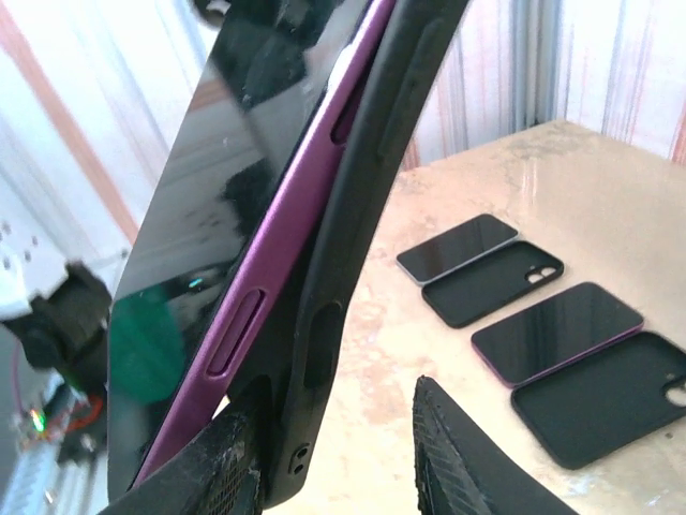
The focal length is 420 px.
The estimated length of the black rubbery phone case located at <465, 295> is 0.151 m.
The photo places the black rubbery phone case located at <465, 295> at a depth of 0.467 m.
